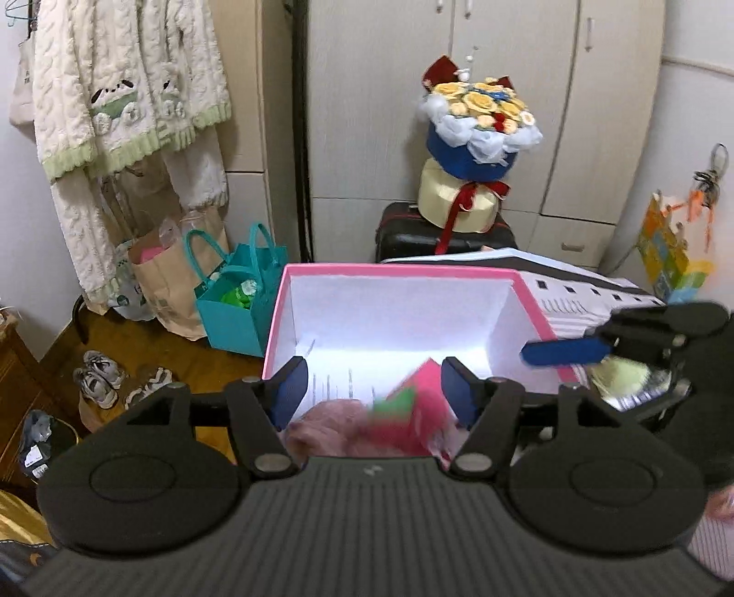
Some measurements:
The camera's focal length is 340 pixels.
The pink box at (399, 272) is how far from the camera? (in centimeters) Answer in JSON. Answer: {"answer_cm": 28.6}
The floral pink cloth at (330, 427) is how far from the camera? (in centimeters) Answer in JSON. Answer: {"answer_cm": 24.0}
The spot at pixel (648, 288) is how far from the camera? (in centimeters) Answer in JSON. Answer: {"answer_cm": 75.7}
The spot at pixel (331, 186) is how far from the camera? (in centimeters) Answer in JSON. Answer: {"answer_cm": 94.8}
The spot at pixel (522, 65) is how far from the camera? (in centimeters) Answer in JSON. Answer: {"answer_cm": 70.3}
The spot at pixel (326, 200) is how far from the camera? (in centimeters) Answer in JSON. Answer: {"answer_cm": 97.7}
